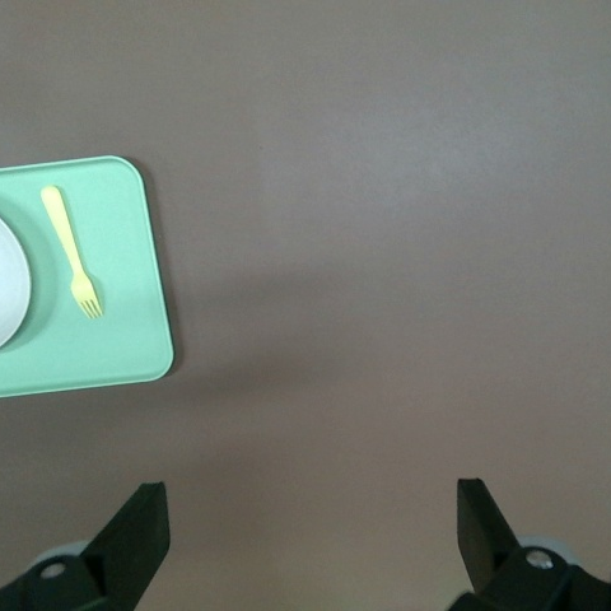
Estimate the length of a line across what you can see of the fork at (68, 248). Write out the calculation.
True size ~ 15.8 cm
Edge pixels: (46, 186), (92, 317)
Size in the image = sqrt((92 - 46)**2 + (317 - 186)**2) = 139 px
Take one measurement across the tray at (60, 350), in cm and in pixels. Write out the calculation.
True size ~ 26.8 cm
Edge pixels: (30, 166), (55, 390)
Size in the image = sqrt((55 - 30)**2 + (390 - 166)**2) = 225 px
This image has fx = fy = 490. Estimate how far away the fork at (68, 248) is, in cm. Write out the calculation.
Depth = focal length * true size / size in the image = 490 * 15.8 / 139 = 55.7 cm
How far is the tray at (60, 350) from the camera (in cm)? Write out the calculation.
Depth = focal length * true size / size in the image = 490 * 26.8 / 225 = 58.4 cm
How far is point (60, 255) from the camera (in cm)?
57.4
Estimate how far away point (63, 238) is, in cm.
56.9
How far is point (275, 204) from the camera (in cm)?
56.7
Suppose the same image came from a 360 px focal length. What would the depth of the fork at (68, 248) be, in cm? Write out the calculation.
Depth = focal length * true size / size in the image = 360 * 15.8 / 139 = 40.9 cm
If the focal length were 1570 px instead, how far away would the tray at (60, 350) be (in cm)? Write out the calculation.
Depth = focal length * true size / size in the image = 1570 * 26.8 / 225 = 187.0 cm
